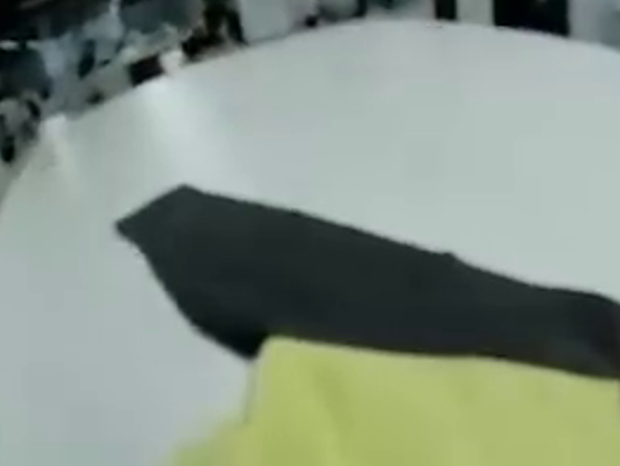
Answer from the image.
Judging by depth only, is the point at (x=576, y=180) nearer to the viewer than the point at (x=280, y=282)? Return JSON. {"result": false}
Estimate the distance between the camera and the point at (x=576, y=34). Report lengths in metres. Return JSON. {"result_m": 2.218}
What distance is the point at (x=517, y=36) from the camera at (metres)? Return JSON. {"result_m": 1.065}
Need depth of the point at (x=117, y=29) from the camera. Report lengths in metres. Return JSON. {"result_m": 5.055}
